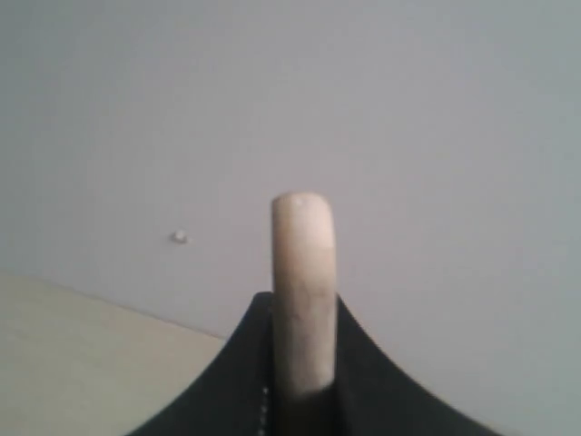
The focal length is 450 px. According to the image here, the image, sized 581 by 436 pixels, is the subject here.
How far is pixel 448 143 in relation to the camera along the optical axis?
38.8 cm

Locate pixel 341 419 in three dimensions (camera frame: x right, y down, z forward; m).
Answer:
(0.008, 0.034, 0.071)

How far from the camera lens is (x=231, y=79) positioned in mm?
447

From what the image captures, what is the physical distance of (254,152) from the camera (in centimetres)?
46.3

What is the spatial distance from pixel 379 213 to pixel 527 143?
0.451ft

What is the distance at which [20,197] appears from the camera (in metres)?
0.614

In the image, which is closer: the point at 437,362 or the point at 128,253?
the point at 437,362

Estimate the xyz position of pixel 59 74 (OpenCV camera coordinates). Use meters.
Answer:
(-0.266, -0.147, 0.523)

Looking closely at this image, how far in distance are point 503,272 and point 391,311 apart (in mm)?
113

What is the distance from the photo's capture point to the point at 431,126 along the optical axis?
0.388 metres

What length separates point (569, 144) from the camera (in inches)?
13.75

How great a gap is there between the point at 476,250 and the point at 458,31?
189mm

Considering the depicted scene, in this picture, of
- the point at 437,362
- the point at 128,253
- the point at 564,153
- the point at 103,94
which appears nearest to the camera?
the point at 564,153

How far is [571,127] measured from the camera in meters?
0.343

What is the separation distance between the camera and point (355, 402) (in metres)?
0.069

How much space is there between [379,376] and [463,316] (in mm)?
393

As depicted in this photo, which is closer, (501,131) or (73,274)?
(501,131)

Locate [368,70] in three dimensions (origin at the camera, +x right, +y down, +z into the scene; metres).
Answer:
(0.069, -0.113, 0.389)

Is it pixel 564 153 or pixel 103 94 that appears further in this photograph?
pixel 103 94

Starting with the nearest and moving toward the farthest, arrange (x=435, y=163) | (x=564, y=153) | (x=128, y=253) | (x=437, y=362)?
(x=564, y=153) → (x=435, y=163) → (x=437, y=362) → (x=128, y=253)

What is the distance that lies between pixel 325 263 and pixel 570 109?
1.117ft

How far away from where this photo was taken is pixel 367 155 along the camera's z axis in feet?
1.375

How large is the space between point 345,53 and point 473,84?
0.358 ft
